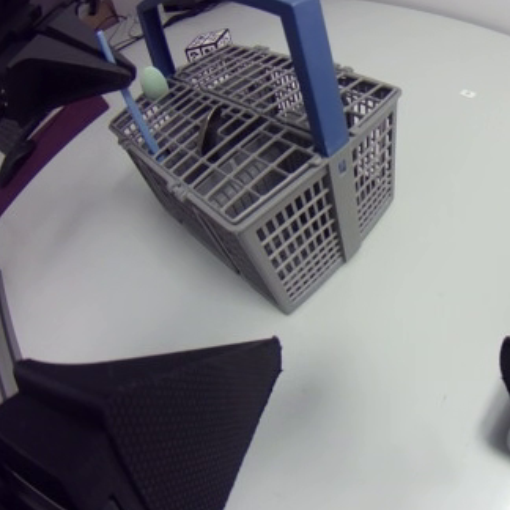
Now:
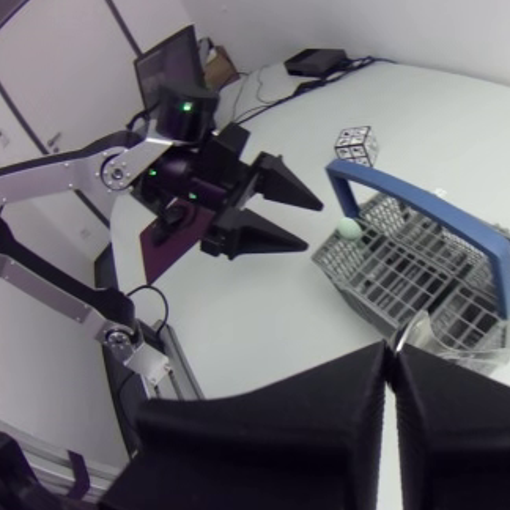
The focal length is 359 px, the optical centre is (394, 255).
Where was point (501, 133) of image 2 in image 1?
[375, 38]
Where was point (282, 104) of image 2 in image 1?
hidden
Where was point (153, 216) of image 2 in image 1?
[7, 159]
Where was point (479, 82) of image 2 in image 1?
[359, 3]
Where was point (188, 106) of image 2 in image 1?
out of view
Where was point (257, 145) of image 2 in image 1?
hidden
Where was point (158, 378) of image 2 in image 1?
out of view
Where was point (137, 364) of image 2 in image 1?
out of view
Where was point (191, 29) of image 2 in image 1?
out of view
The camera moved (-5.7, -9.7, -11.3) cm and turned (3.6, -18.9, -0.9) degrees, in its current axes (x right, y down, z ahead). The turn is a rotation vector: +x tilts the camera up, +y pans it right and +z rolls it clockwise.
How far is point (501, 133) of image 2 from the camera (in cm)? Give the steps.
In image 1: (375, 38)
Lens distortion: too large to triangulate
Depth by eye ≈ 64.7 cm
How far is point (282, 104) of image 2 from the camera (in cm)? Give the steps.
In image 1: hidden, so can't triangulate
Depth by eye ≈ 99.7 cm
